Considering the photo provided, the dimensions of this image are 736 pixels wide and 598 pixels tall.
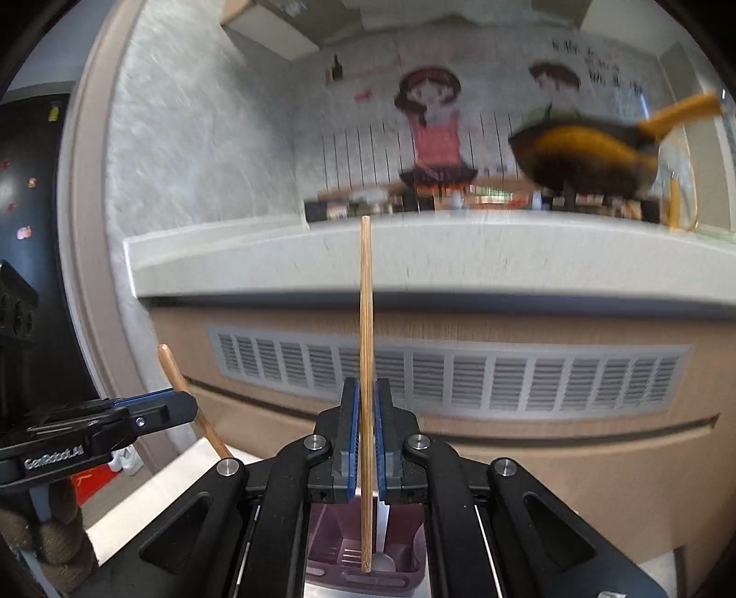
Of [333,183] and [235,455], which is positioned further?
[333,183]

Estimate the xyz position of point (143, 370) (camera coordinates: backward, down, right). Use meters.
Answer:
(-0.396, 0.110, -0.411)

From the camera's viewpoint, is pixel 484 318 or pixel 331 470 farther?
pixel 484 318

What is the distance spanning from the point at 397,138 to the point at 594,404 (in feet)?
2.517

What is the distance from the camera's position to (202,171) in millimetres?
497

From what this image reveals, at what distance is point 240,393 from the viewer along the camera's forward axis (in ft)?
1.214

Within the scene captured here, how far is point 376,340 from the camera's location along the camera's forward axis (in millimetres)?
262

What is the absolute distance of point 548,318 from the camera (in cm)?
19.9

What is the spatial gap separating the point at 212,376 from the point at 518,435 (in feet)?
1.375

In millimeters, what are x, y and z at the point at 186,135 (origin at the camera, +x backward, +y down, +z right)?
(-432, -382, -389)

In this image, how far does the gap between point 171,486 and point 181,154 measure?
625 mm

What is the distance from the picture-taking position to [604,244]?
14.4 centimetres

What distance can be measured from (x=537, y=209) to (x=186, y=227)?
838 millimetres

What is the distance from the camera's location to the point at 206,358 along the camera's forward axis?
0.377 metres

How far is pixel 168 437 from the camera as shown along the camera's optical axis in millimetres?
425

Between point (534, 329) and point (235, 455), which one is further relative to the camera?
point (235, 455)

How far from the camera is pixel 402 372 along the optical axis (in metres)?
0.262
